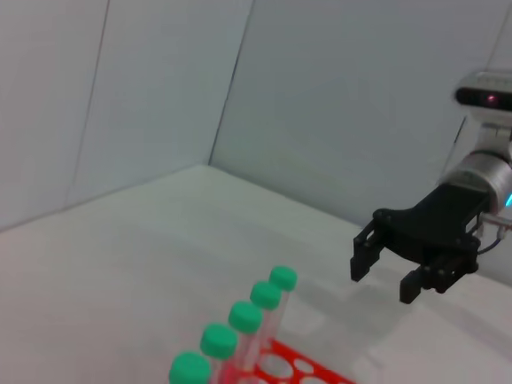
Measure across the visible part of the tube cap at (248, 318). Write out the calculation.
Actual span ≈ 2.0 cm
Edges: (231, 310), (260, 324)
Apparent span = √((260 − 231)² + (324 − 310)²) = 32 px
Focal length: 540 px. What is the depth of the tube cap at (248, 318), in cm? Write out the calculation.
Distance = focal length × actual span / apparent span = 540 × 2.0 / 32 = 33.8 cm
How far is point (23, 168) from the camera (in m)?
0.564
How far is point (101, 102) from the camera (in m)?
0.638
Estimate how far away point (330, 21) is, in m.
0.875
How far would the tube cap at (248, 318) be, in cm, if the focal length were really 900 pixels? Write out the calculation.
Distance = focal length × actual span / apparent span = 900 × 2.0 / 32 = 56.2 cm
